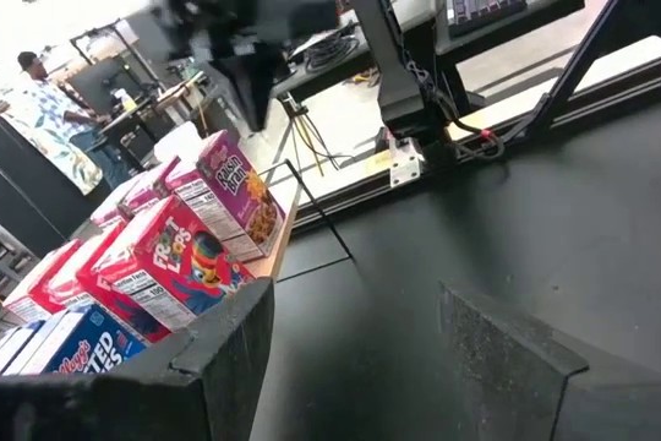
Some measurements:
[request] Is the pink Raisin Bran cereal box at pixel column 219, row 185 left or right of the robot hand?
[reply] left
[request] Is the blue cereal box at pixel column 88, row 344 left or right of the robot hand?
[reply] left
[request] Is the red box at pixel column 28, row 301 left or right of the robot hand?
[reply] left
[request] Robot, how far forward along the approach axis is the blue cereal box at pixel column 88, row 344 from your fingertips?
[reply] 0.088 meters
[request] How far ahead of the fingertips is the red box at pixel column 28, row 301, measured along the gripper's pointing direction?
[reply] 0.191 meters
